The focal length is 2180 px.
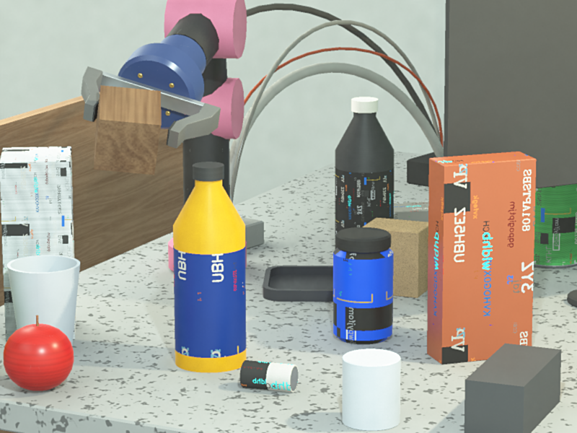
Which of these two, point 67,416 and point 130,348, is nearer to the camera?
point 67,416

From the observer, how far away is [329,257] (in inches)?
100.26

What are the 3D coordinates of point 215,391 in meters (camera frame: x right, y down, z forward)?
(-0.069, 0.164, 2.053)

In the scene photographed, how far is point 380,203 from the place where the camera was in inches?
97.14

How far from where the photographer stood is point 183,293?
210.2cm

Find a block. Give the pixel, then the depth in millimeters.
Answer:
(128, 130), 2103 millimeters

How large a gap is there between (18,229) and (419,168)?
2.803 ft

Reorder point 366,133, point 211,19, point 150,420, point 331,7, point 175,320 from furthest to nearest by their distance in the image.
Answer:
point 331,7 > point 366,133 > point 211,19 > point 175,320 > point 150,420

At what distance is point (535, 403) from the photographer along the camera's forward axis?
76.38 inches

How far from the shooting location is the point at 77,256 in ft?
9.91

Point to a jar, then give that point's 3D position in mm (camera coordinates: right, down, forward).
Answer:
[363, 286], at (75, 69, 2180)

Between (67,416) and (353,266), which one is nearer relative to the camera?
(67,416)

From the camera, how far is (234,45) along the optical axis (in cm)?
228.8

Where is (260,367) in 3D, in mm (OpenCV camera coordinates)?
(-26, 142, 2048)

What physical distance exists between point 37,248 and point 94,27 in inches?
139.92

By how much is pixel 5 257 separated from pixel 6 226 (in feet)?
0.10

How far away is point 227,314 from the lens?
2.10m

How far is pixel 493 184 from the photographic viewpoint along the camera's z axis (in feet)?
6.92

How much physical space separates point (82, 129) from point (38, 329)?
0.98m
